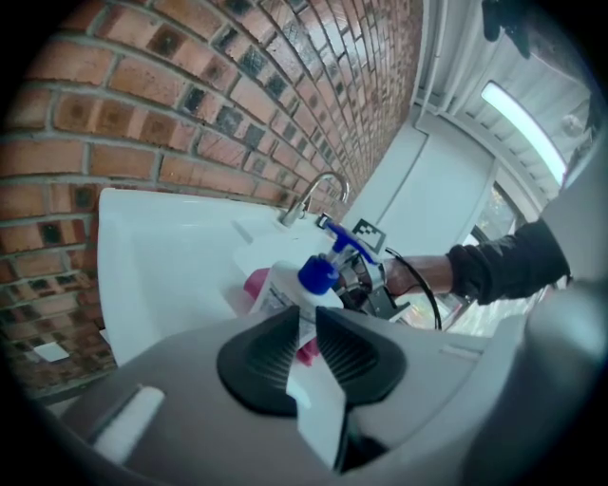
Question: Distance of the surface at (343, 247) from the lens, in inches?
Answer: Somewhere near 4.6 in.

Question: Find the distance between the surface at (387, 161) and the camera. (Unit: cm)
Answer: It's roughly 148.3 cm from the lens.

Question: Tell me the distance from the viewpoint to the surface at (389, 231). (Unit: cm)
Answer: Roughly 155.6 cm from the viewpoint.

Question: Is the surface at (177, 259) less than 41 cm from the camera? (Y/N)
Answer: Y

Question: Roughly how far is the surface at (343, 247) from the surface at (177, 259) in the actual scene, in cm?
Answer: 24.0 cm or so.

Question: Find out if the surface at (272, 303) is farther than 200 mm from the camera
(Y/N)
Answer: N

